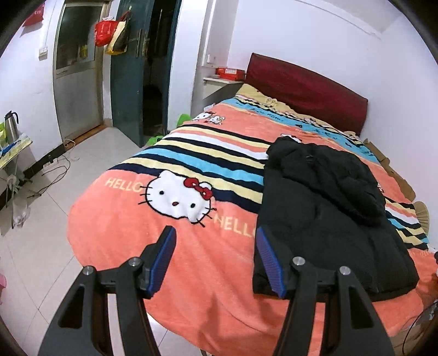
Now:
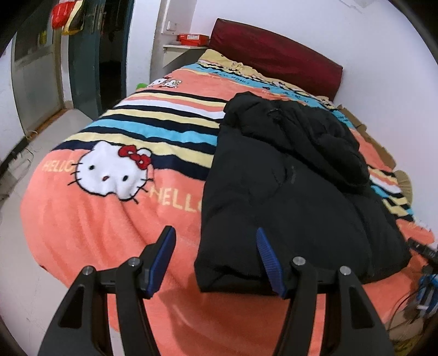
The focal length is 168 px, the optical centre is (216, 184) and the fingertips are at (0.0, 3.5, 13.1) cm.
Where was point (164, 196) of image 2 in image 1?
[226, 223]
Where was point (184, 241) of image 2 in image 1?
[241, 257]
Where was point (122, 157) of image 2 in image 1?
[188, 187]
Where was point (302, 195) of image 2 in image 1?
[327, 227]
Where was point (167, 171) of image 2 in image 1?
[227, 203]
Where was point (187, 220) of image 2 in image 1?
[245, 242]
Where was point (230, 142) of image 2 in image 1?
[274, 183]
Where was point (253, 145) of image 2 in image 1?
[292, 186]
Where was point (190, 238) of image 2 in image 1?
[246, 255]
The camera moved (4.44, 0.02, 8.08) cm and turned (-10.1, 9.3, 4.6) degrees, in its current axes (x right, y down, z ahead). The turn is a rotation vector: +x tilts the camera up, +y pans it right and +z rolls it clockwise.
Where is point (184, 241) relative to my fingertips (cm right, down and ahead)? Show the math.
Same point in image 1: (241, 257)
Lens distortion: too large to triangulate
Depth by eye ≈ 18.3 cm
Right of the camera ≈ -3.7 cm
Down from the camera ≈ 6.5 cm
Offset = (right, down, depth) - fingertips = (-3.7, 6.5, 18.3) - (0.0, 3.5, 13.1) = (-3.7, 3.0, 5.2) cm
Between the fingers? no
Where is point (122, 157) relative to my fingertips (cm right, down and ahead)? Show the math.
Same point in image 1: (188, 187)
Lens distortion: too large to triangulate
Depth by eye ≈ 26.2 cm
Right of the camera ≈ -16.8 cm
Down from the camera ≈ -4.8 cm
Offset = (right, down, depth) - fingertips = (-16.8, -4.8, 26.2) - (0.0, 3.5, 13.1) = (-16.8, -8.3, 13.1) cm
Between the fingers? no
